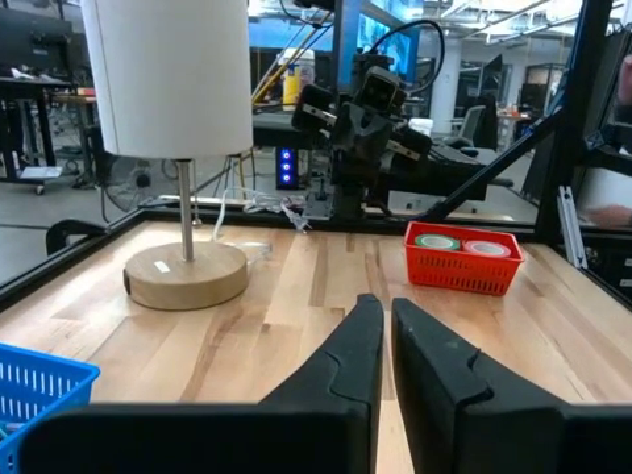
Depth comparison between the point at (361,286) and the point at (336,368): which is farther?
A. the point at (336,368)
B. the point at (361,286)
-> B
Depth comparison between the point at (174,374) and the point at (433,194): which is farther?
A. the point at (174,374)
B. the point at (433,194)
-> B
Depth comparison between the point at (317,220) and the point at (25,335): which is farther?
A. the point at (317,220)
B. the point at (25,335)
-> A
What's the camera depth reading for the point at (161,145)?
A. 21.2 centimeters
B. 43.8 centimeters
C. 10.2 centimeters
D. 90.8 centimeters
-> B
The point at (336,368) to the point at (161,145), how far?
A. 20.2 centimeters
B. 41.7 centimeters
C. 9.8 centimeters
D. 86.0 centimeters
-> B
